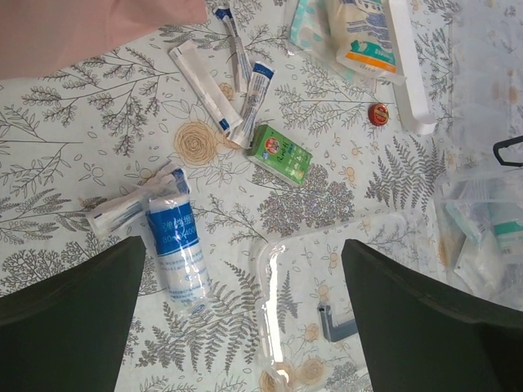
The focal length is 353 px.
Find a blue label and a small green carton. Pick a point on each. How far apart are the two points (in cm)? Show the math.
Blue label: pixel (177, 245), depth ~ 26.5 cm
Small green carton: pixel (278, 153), depth ~ 32.5 cm
Offset in the image plane ~ 11.2 cm
Depth offset = 32.5 - 26.5 = 6.0 cm
Total distance = sqrt(offset in the image plane**2 + depth offset**2) = sqrt(11.2**2 + 6.0**2) = 12.7 cm
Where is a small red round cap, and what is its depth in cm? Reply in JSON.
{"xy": [378, 114], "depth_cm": 40.3}
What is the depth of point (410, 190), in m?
0.434
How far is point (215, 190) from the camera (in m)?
0.316
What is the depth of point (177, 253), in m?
0.266
